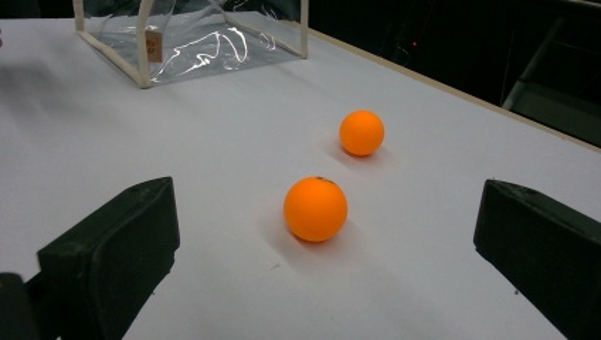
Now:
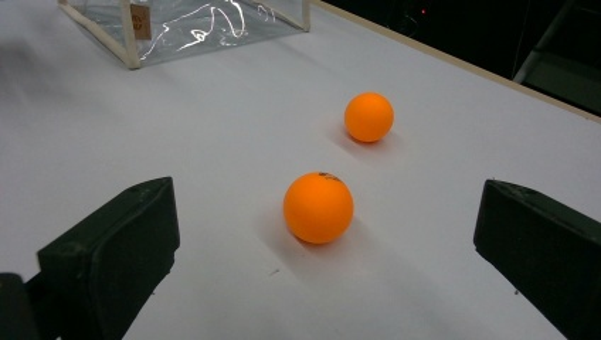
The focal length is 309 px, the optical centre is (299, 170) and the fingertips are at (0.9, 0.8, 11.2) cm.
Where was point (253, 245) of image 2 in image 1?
[254, 243]
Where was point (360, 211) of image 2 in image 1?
[354, 215]
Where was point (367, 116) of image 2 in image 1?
[361, 131]
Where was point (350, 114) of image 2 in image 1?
[345, 129]
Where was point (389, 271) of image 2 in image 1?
[382, 267]
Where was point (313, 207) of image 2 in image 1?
[311, 207]
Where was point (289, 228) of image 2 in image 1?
[288, 227]
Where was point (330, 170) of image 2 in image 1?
[327, 176]
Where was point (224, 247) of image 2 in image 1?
[227, 244]
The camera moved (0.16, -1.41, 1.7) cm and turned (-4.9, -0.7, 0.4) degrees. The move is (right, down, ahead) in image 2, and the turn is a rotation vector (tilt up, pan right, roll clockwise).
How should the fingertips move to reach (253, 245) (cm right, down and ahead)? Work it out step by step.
In image 1: (254, 243)
Lens distortion: small
Without the rotation = (254, 243) rotated by (4.9, 0.7, -0.4) degrees = (259, 216)
Shift in y = 216 - 245 = -29 px
Pixels from centre = 216 - 170 = 46 px
Depth = (focal length × move down - pixels from centre × move ahead) / shift = (309 × (-1.41) - 46 × 1.7) / (-29) = (-435.69 - 78.2) / (-29) = -513.89 / (-29) = 17.7 cm
Right of the camera = (x - centre x) × depth / focal length = (253 - 299) × 17.7 / 309 = -2.6 cm
Down from the camera = (y - centre y) × depth / focal length = (245 - 170) × 17.7 / 309 = 4.3 cm
Offset = (right, down, depth) - fingertips = (-2.6, 4.3, 17.7) - (0.9, 0.8, 11.2) = (-3.5, 3.5, 6.5) cm
Between the fingers? no
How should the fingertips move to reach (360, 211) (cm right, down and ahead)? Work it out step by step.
In image 1: (354, 215)
Lens distortion: small
Without the rotation = (354, 215) rotated by (4.9, 0.7, -0.4) degrees = (358, 188)
Shift in y = 188 - 211 = -23 px
Pixels from centre = 188 - 170 = 18 px
Depth = (focal length × move down - pixels from centre × move ahead) / shift = (309 × (-1.41) - 18 × 1.7) / (-23) = (-435.69 - 30.6) / (-23) = -466.29 / (-23) = 20.3 cm
Right of the camera = (x - centre x) × depth / focal length = (360 - 299) × 20.3 / 309 = 4.0 cm
Down from the camera = (y - centre y) × depth / focal length = (211 - 170) × 20.3 / 309 = 2.7 cm
Offset = (right, down, depth) - fingertips = (4.0, 2.7, 20.3) - (0.9, 0.8, 11.2) = (3.1, 1.9, 9.1) cm
Between the fingers? no
